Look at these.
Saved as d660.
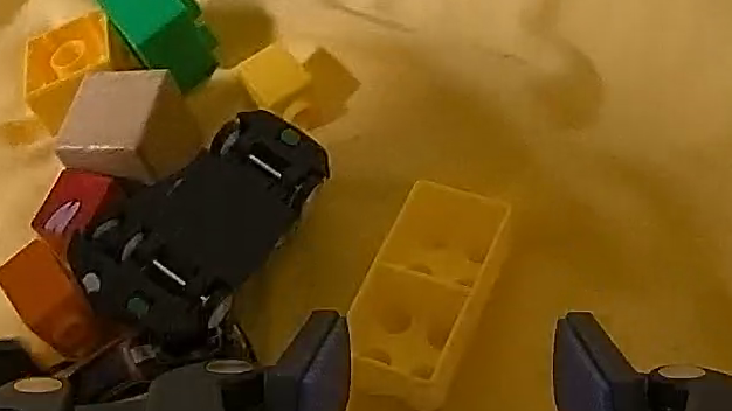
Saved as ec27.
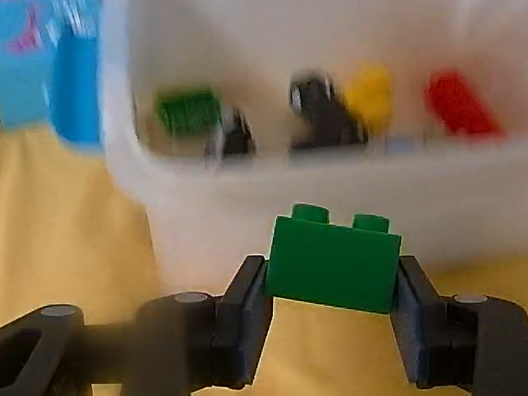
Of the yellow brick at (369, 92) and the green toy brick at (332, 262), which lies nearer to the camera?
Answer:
The green toy brick.
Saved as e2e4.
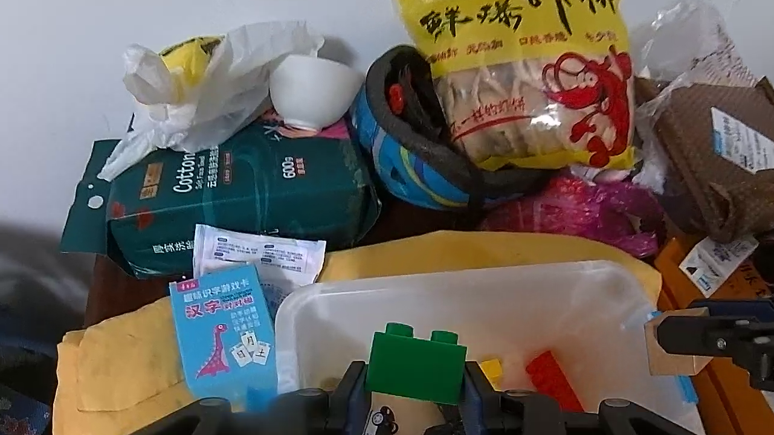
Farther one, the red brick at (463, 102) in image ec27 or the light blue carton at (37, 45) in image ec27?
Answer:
The red brick.
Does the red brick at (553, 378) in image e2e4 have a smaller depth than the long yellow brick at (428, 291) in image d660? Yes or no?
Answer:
No.
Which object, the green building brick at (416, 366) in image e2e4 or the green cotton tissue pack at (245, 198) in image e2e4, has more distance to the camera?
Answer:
The green cotton tissue pack.
